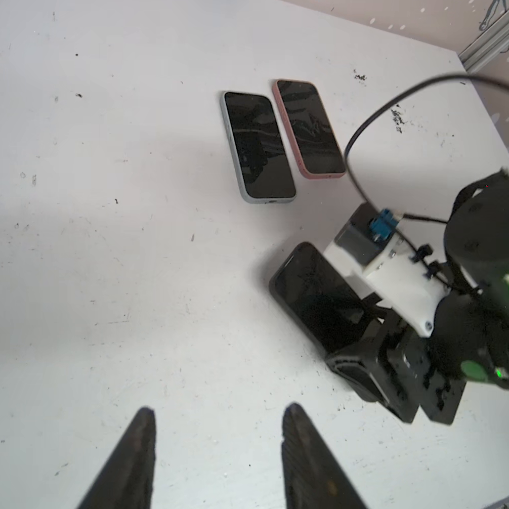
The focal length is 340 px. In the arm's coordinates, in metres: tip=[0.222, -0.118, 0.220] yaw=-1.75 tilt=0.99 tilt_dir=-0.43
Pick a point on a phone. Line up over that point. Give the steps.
Phone: pixel (312, 293)
Spot straight below the gripper: (120, 419)
Offset right in the picture ≈ 0.173 m
Offset up in the picture ≈ 0.105 m
Picture right, in the arm's axes = (cos(yaw), sin(yaw)) = (cos(-1.75), sin(-1.75)) = (-0.178, -0.984)
Picture up, in the arm's axes = (-sin(yaw), cos(yaw)) = (0.984, -0.178)
Move = offset right × picture right + offset up × picture up = 0.173 × (-0.178, -0.984) + 0.105 × (0.984, -0.178) = (0.073, -0.189) m
Target = tip + move = (0.222, -0.118) + (0.073, -0.189) = (0.295, -0.307) m
Distance to move = √(0.073² + (-0.189)²) = 0.203 m
Already lined up (within 0.02 m)? 0.203 ≥ 0.02, so no
